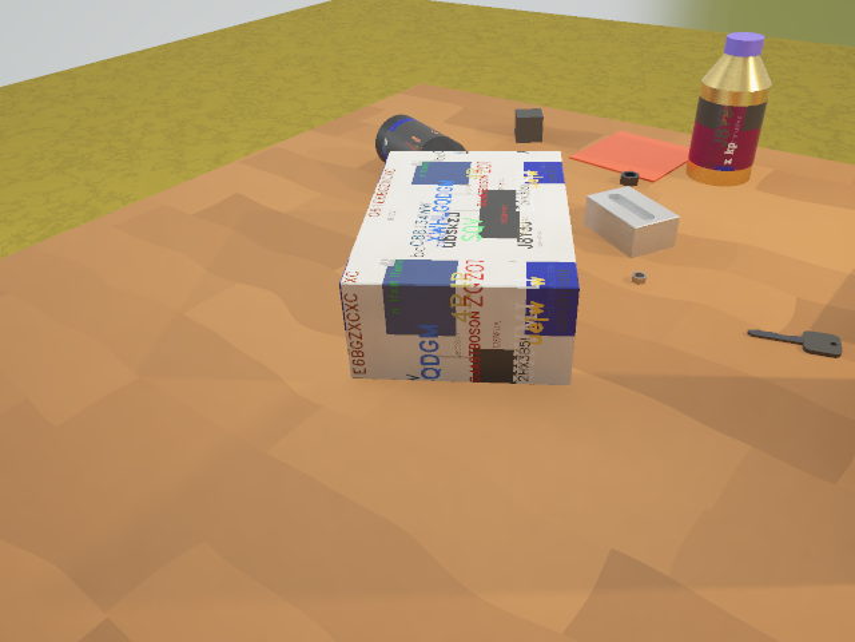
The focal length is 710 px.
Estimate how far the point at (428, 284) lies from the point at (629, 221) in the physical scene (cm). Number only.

22.0

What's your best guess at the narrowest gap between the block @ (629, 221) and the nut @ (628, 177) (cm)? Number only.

5.7

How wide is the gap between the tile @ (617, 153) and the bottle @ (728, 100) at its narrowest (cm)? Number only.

0.6

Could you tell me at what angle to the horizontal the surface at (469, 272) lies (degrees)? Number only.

0

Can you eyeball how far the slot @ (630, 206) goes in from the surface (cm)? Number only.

0.5

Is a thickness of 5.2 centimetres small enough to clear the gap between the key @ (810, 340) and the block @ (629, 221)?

Yes.

